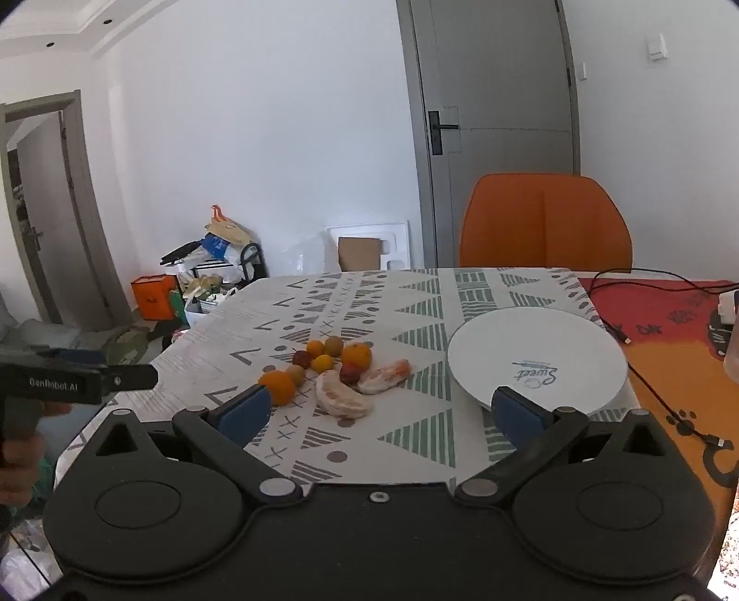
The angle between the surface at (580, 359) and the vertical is 65 degrees.
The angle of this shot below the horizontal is 28 degrees.
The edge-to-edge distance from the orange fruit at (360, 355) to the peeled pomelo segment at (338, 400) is 1.4 centimeters.
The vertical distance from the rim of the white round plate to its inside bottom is 3.3 centimeters.
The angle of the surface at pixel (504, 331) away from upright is 56 degrees.
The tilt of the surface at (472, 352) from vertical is 52 degrees.
